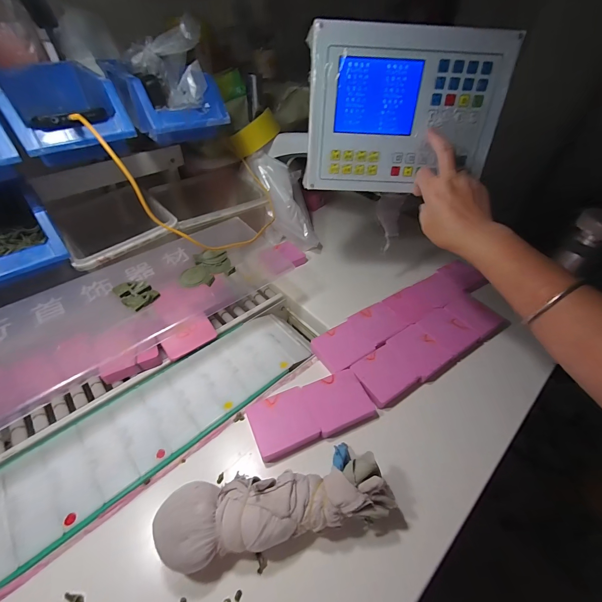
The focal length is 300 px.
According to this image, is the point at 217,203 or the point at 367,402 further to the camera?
the point at 217,203

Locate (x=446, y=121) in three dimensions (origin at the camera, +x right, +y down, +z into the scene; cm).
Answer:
(19.2, -23.8, 39.4)

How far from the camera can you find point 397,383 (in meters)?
0.420

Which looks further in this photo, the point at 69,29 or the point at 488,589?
the point at 488,589

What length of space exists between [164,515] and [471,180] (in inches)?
19.03

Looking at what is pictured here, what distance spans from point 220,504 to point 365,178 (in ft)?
1.419

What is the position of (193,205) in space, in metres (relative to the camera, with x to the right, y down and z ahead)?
(-0.249, -0.222, 0.689)

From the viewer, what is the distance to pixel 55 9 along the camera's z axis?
445mm

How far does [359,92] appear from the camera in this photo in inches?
14.92

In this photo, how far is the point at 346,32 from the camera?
34.9 centimetres

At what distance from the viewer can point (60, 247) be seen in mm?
419

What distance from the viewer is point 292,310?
1.918ft

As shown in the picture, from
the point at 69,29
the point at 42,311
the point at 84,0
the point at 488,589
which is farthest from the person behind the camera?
the point at 488,589

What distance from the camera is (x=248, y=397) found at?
410 millimetres

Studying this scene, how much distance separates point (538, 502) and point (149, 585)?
1.297m

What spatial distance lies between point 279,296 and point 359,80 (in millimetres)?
349

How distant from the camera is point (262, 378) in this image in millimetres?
431

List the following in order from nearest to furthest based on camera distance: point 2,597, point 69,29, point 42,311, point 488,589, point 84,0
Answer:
point 2,597, point 42,311, point 69,29, point 84,0, point 488,589

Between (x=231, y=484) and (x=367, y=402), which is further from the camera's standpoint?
(x=367, y=402)

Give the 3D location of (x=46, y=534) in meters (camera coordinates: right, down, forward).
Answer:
(-0.259, 0.238, 0.302)

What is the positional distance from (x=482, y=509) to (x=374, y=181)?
4.047 ft

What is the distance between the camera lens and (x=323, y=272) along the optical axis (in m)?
0.634

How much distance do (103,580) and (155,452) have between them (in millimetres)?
112
